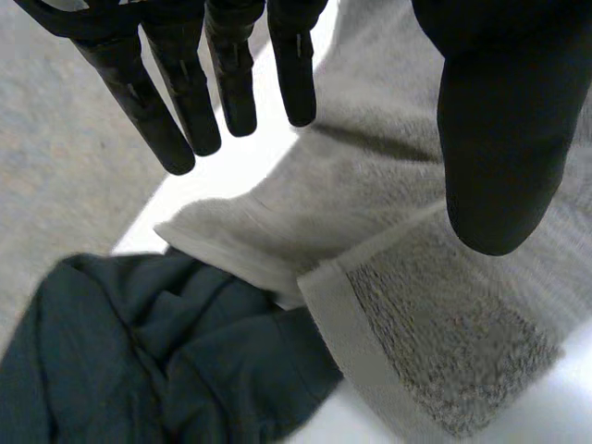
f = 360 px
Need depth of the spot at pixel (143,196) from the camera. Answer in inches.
About 23.1 inches
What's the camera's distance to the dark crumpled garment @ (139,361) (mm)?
About 224 millimetres
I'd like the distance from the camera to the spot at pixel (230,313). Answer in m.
About 0.258 metres
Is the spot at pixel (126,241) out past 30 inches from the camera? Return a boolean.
False
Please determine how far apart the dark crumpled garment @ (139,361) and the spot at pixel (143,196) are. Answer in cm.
About 41.4 centimetres
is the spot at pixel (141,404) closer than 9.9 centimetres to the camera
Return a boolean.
False
